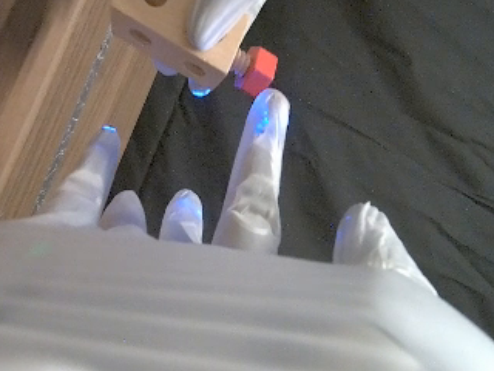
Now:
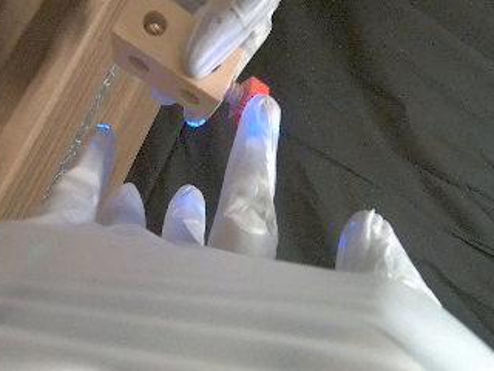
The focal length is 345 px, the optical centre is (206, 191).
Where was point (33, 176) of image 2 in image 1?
[33, 160]
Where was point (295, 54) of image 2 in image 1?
[296, 7]
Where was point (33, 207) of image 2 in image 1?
[35, 190]
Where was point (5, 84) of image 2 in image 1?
out of view
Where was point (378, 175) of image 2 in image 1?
[381, 132]
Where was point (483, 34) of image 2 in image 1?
out of view
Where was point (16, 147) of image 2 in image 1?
[13, 135]
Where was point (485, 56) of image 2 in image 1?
out of view
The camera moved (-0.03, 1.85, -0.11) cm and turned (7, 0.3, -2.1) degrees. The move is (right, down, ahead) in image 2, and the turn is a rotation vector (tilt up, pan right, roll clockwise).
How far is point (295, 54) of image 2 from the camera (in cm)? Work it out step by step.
Same point in image 1: (296, 7)
Lens distortion: small, but non-square pixels can throw off triangulation
Estimated depth ~ 69.1 cm
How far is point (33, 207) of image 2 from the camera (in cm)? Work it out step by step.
Same point in image 1: (35, 190)
Lens distortion: small
Without the rotation = (35, 190) rotated by (-7, -0.3, 2.1) degrees = (31, 226)
Shift in y = 226 - 207 = 19 px
Pixels from centre = 226 - 191 = 35 px
Depth = (focal length * move down - pixels from centre * move ahead) / shift = (345 * 1.85 - 35 * (-0.11)) / 19 = (638.25 - (-3.85)) / 19 = 642.1 / 19 = 33.8 cm
